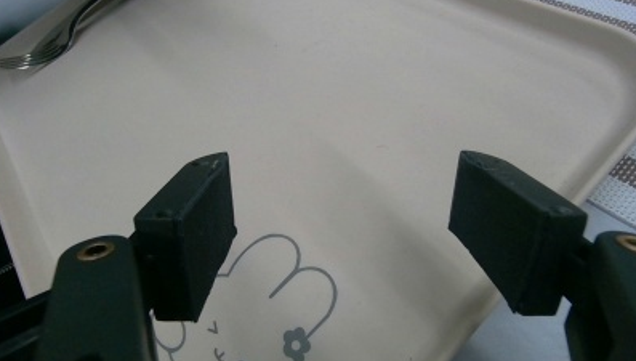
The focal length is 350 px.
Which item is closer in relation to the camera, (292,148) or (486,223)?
(486,223)

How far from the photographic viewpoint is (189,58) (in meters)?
0.231

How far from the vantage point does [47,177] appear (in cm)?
21.2

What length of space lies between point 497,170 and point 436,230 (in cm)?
5.5

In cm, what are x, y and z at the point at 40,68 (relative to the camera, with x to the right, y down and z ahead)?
(-21.6, -8.8, 27.1)

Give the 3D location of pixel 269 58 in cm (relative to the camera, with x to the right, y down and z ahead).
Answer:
(-2.9, -7.3, 21.0)

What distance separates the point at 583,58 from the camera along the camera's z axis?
155 millimetres

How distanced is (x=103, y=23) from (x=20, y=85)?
0.258ft

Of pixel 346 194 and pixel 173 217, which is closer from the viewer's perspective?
pixel 173 217

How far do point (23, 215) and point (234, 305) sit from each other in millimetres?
146

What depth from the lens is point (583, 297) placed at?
0.211ft

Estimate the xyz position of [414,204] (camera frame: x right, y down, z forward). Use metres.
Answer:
(0.040, 0.010, 0.145)

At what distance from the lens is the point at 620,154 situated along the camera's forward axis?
0.399ft

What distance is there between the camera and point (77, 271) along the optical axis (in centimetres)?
6.2

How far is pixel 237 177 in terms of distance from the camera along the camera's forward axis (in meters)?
0.176

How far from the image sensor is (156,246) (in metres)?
0.069

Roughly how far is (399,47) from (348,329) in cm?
14.4

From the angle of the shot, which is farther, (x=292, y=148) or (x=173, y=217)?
(x=292, y=148)

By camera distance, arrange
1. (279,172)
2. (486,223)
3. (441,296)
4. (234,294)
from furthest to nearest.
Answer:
(279,172)
(234,294)
(441,296)
(486,223)

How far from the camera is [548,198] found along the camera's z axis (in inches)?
2.86

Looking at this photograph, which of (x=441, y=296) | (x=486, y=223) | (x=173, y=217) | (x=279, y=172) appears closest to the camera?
(x=173, y=217)

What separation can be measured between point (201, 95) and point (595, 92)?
200 mm

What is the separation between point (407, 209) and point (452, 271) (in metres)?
0.030
